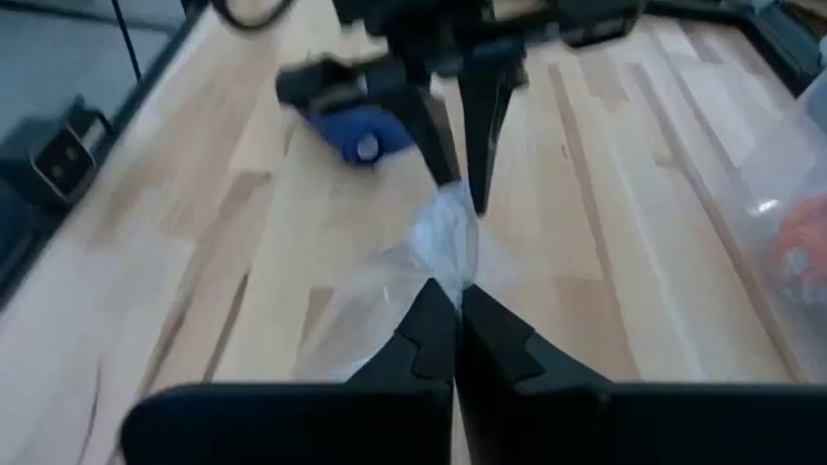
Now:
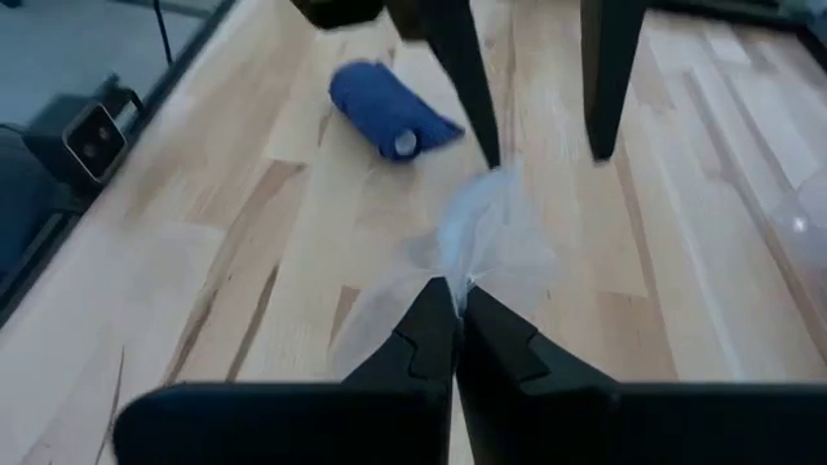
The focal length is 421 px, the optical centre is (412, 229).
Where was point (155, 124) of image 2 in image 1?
[123, 143]
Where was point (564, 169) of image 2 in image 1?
[522, 164]
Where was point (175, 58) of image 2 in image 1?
[143, 76]
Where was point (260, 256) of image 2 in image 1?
[231, 263]
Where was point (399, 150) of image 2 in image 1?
[362, 155]
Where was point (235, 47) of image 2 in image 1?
[200, 64]
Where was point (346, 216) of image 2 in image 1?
[314, 220]
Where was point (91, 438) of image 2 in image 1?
[69, 450]
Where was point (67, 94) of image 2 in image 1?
[32, 118]
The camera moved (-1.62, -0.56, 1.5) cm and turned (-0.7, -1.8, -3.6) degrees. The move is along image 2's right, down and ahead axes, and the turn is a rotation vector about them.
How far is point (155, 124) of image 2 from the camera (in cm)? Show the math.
Same point in image 1: (123, 143)
Lens distortion: small
Without the rotation = (123, 143) rotated by (0.7, 1.8, 3.6) degrees = (147, 122)
Disparity in x = 147 - 155 = -8 px, too small to triangulate
Depth ~ 34.3 cm
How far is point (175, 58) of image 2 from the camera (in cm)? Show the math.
Same point in image 1: (143, 76)
Lens distortion: small
Without the rotation = (143, 76) rotated by (0.7, 1.8, 3.6) degrees = (170, 57)
Disparity in x = 170 - 175 = -5 px, too small to triangulate
Depth ~ 39.7 cm
